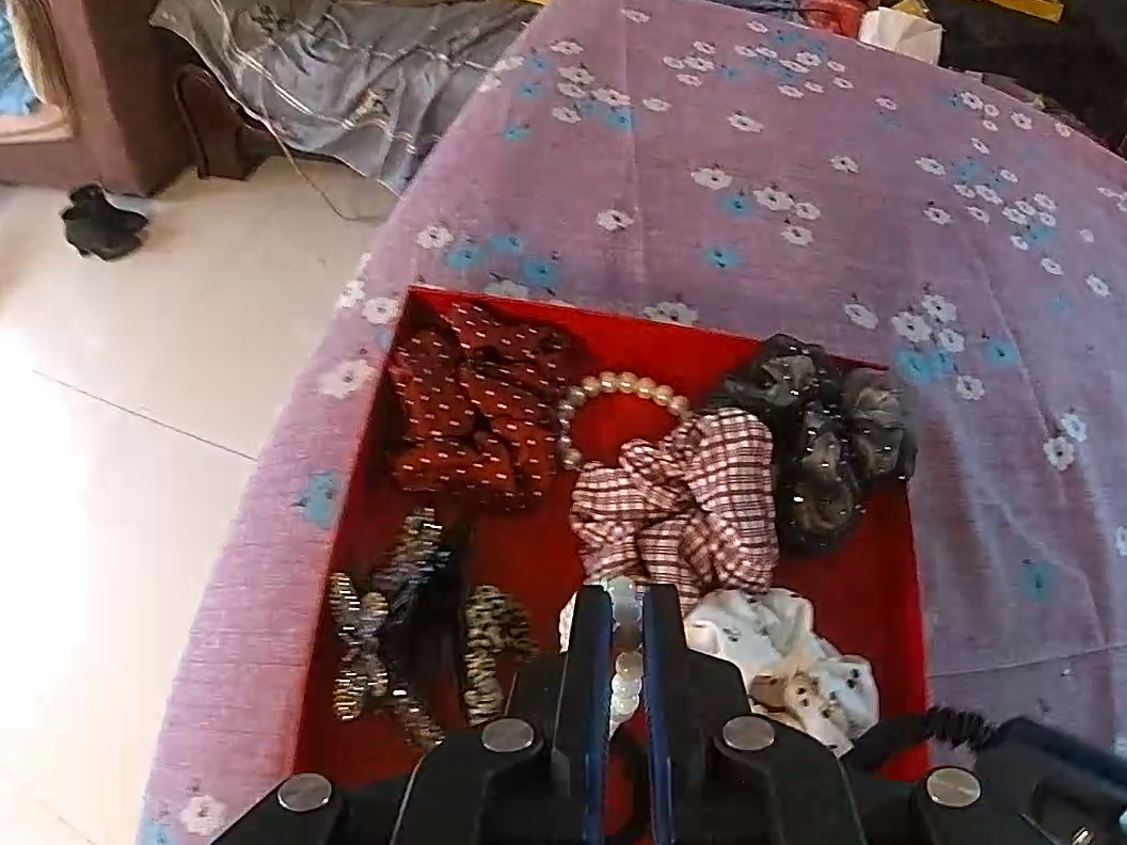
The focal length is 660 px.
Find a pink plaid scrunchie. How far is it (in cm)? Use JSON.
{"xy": [683, 513], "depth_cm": 24.4}
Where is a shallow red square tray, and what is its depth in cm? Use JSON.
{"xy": [860, 586], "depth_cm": 27.9}
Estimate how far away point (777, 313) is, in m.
0.36
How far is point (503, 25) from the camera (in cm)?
112.1
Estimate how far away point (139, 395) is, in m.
1.09
